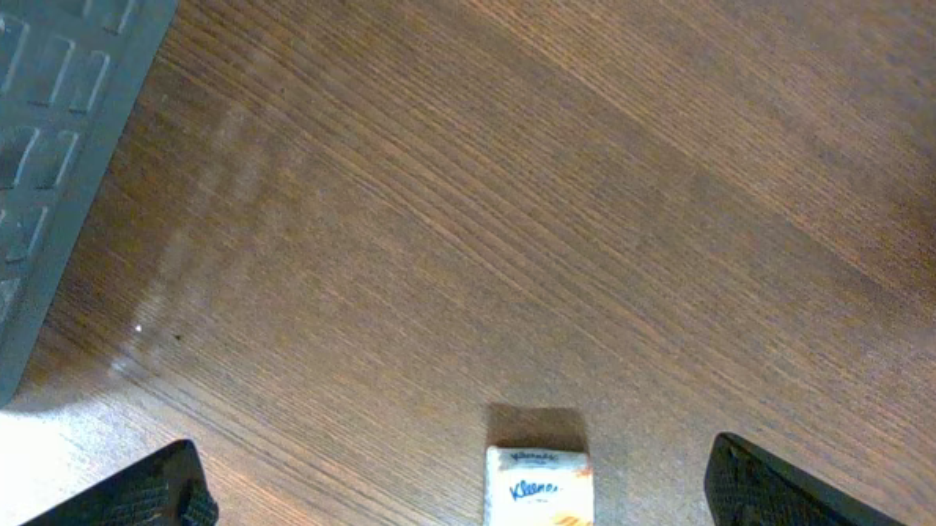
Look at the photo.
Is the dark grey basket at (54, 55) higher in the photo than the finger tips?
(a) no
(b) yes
b
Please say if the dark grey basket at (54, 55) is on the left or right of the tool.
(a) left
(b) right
a
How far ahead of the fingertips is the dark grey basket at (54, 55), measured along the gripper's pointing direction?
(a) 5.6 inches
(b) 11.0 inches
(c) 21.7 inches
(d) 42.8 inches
a
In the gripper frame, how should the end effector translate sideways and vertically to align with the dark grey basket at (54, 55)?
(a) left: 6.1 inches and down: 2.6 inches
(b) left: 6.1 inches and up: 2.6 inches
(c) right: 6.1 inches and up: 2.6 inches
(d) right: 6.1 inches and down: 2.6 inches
b
